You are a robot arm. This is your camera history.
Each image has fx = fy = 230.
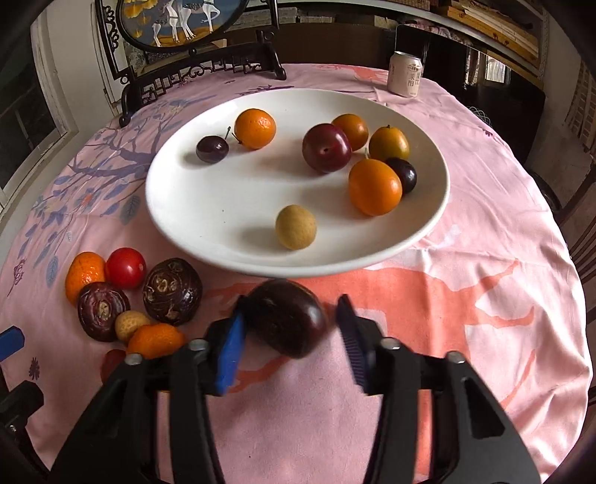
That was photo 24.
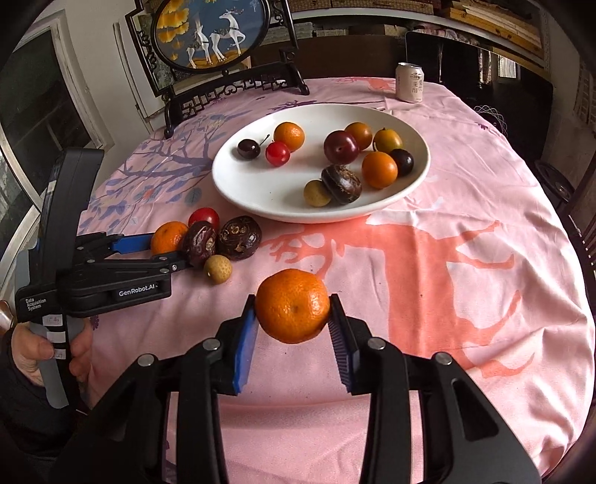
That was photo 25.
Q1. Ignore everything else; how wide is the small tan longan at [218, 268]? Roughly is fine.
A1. 2cm

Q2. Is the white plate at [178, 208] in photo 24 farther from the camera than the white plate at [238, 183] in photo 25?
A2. No

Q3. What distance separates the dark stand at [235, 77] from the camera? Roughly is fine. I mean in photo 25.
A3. 47cm

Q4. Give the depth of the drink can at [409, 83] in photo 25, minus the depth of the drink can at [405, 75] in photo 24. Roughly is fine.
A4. 5cm

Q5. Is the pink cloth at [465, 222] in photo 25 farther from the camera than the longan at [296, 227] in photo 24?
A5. Yes

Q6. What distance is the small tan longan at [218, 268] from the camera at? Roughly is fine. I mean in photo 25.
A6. 17cm

